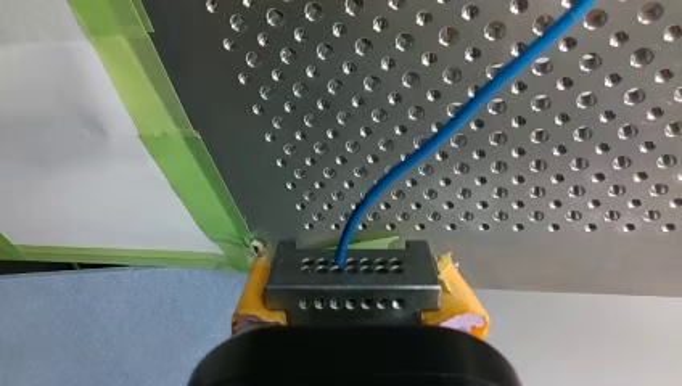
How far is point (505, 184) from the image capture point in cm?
28.5

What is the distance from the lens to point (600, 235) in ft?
0.979

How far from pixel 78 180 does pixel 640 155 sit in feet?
1.259

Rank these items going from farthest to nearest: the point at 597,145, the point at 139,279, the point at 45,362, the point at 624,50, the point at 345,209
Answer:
the point at 45,362 > the point at 139,279 > the point at 345,209 > the point at 597,145 > the point at 624,50

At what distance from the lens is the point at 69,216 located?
422 mm

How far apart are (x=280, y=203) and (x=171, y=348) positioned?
0.278 meters

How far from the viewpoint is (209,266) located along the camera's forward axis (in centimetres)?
44.0

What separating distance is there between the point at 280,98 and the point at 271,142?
0.036 metres

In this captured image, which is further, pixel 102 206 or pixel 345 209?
pixel 102 206

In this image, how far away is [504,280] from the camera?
354mm

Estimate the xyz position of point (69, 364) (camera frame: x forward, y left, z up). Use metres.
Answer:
(0.542, 0.305, -0.176)

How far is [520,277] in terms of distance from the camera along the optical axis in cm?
34.6

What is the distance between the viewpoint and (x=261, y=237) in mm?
380

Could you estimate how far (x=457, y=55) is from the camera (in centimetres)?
23.2

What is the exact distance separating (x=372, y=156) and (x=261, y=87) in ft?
0.255

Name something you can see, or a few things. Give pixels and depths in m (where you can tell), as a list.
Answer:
- blue cable [480, 100]
- perforated table [563, 193]: 0.280 m

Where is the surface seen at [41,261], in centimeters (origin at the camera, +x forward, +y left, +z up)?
(50.2, 31.2, -5.7)

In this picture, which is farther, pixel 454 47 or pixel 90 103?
pixel 90 103
